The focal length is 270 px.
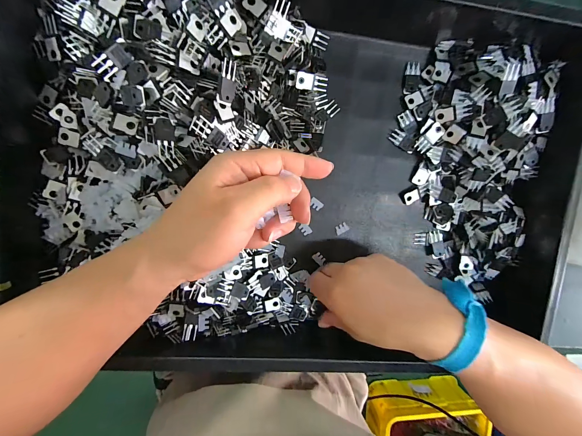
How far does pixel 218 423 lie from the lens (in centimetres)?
26.7

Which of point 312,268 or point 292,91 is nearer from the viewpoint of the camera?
point 292,91

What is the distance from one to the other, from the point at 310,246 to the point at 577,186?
27.8 cm

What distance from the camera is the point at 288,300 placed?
0.33m

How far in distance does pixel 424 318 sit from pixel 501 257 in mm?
164

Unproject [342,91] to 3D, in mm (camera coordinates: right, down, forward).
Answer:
(58, -142, 304)

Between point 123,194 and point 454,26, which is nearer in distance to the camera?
point 123,194

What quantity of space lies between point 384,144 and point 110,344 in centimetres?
32.6

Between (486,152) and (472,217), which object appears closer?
(486,152)

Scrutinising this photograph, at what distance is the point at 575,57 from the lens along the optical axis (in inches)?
11.06

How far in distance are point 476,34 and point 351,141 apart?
17.1 centimetres

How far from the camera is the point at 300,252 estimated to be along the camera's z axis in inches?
12.82

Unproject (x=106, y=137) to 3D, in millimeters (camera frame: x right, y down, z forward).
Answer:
(-160, -70, 235)

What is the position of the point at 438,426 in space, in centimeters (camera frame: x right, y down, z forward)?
(53.3, 75.6, 98.4)

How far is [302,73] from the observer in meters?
0.28

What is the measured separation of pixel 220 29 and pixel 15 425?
0.33 m

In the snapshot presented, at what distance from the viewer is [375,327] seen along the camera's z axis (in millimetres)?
239

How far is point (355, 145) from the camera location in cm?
31.5

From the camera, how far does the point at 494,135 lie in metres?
0.29

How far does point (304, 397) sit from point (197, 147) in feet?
1.00

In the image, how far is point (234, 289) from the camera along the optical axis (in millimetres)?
291
